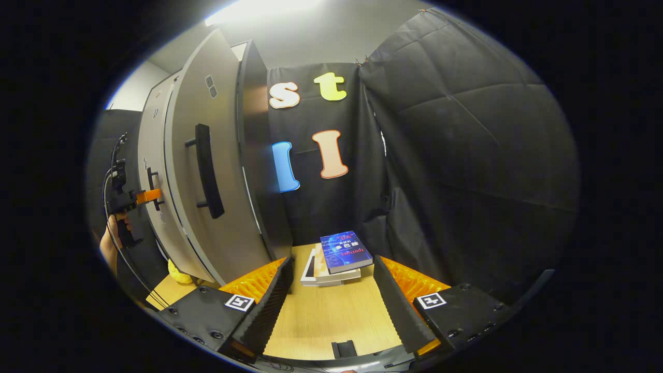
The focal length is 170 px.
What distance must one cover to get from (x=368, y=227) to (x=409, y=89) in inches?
14.44

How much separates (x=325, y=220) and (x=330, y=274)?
0.627 feet

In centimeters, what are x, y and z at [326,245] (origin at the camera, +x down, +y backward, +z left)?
(11.0, -28.0, 1.2)

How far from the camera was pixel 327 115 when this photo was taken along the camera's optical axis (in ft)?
1.166

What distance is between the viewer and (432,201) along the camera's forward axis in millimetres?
270

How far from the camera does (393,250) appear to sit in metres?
0.383

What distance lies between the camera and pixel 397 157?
33.0 cm

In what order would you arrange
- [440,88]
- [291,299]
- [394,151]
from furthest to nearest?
1. [394,151]
2. [291,299]
3. [440,88]

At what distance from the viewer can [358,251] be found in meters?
0.246

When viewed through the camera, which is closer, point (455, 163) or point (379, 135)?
point (455, 163)

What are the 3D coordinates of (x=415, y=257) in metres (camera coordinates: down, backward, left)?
(0.185, -0.339, -0.200)

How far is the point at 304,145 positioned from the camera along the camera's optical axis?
0.358 m

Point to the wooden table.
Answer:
(321,321)

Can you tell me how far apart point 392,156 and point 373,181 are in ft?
0.265

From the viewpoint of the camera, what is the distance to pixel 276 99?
326 mm

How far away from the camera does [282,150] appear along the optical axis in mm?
341

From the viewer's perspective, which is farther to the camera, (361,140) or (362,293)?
(361,140)

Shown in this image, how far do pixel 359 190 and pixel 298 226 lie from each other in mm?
178
